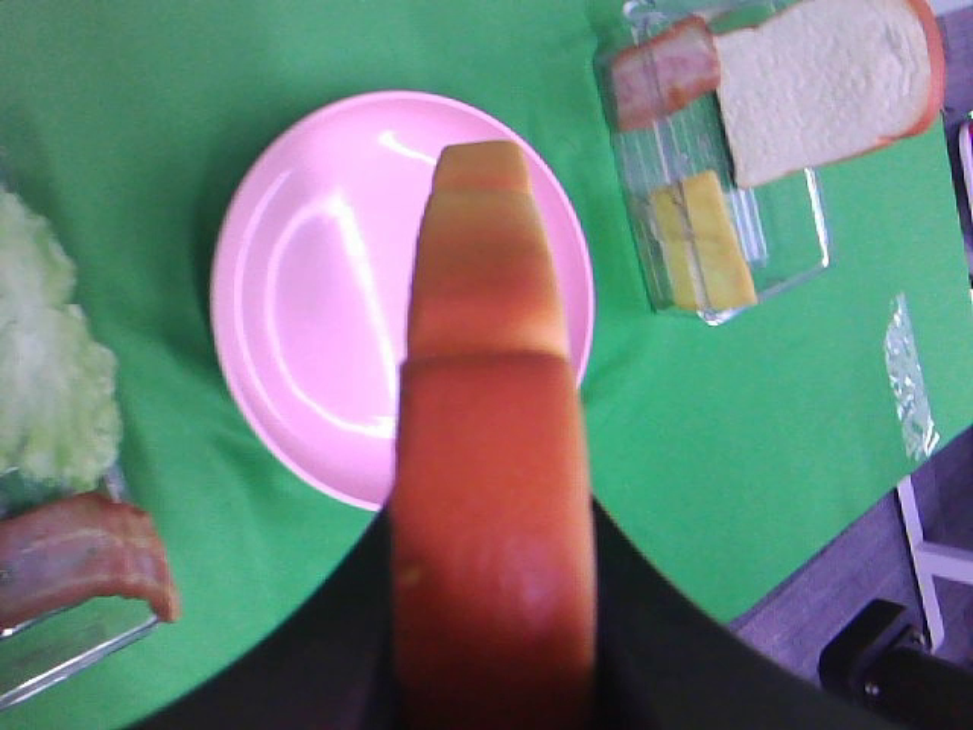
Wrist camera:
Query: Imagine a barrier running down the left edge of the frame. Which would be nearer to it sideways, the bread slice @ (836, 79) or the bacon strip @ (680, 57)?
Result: The bacon strip.
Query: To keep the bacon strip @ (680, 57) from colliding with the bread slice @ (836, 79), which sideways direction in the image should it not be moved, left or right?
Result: Right.
